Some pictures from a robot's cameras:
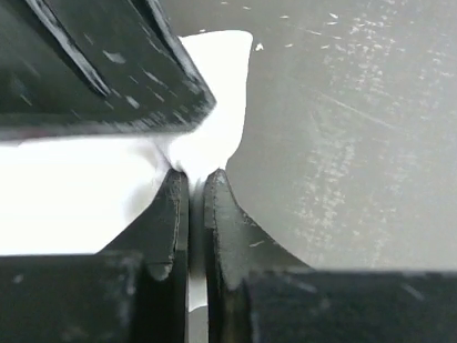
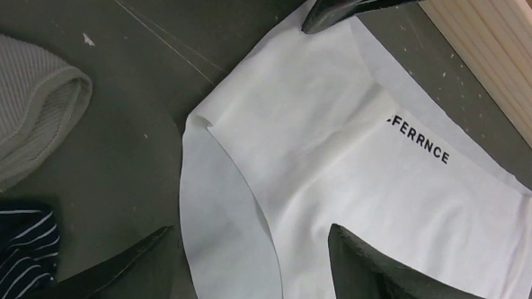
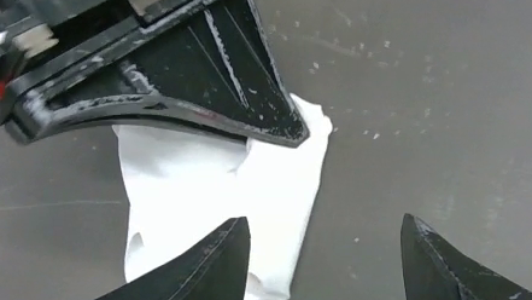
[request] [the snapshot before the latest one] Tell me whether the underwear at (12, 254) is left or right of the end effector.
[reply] Left
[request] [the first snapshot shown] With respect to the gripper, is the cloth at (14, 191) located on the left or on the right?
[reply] Left
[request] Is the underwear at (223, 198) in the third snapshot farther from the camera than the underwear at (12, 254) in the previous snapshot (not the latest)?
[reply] Yes
